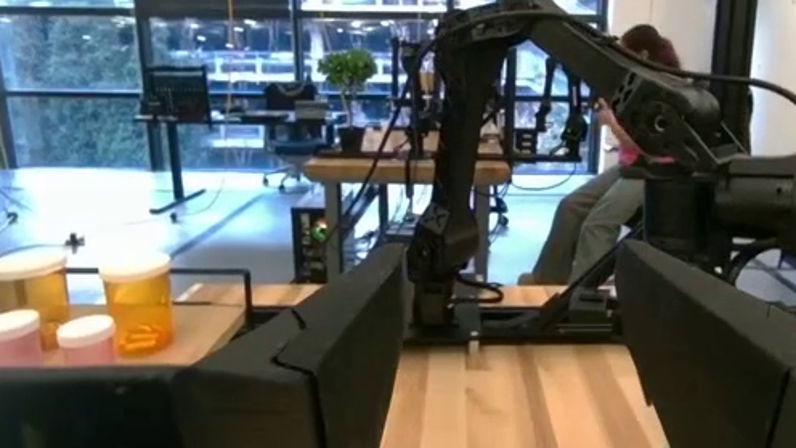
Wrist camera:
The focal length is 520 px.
**Compared with the jaws, is the white cap located at (10, 325) on the left or the right?**
left

**Please estimate how far the white cap located at (10, 325) lies ahead of the gripper tips along its pointing axis.**
15.1 cm

